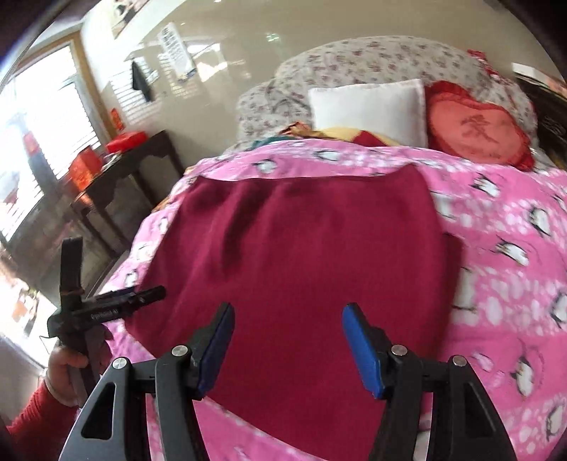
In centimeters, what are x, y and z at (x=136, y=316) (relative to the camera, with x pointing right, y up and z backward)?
(-21.9, -9.6, -26.2)

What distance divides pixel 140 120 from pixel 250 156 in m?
1.868

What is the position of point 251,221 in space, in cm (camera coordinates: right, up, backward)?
(-4.1, 3.7, -27.1)

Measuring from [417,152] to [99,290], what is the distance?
2.625 meters

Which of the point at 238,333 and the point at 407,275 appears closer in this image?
the point at 407,275

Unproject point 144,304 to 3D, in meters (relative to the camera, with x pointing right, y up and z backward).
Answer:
(-0.163, -0.061, -0.213)

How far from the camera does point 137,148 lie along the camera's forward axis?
126.0 centimetres

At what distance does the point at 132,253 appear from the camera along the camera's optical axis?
0.482 metres

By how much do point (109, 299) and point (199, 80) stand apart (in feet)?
4.865

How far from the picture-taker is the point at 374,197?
20.8 centimetres

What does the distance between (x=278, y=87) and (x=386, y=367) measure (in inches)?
39.00

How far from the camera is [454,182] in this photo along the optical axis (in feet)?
0.798

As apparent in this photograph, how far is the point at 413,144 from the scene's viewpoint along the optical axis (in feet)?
1.702

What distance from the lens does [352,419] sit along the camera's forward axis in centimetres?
12.8

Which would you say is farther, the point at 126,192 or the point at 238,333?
the point at 126,192

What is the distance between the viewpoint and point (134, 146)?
4.560 feet

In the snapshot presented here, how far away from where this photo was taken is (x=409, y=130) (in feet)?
1.678

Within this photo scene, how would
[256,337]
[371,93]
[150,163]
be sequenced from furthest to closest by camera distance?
[150,163]
[371,93]
[256,337]

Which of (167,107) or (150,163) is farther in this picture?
(150,163)

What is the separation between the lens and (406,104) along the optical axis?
0.490m

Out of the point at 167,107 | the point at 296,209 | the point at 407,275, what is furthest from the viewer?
the point at 167,107

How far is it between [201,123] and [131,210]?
1.415 metres

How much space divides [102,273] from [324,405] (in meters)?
2.564
